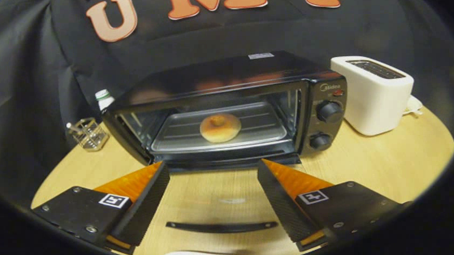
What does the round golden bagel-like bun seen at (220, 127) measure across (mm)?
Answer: 73 mm
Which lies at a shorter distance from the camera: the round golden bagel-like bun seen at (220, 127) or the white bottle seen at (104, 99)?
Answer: the round golden bagel-like bun
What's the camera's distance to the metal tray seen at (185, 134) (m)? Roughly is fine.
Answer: 0.33 m
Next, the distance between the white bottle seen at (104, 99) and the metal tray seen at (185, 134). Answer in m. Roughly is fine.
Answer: 0.25 m
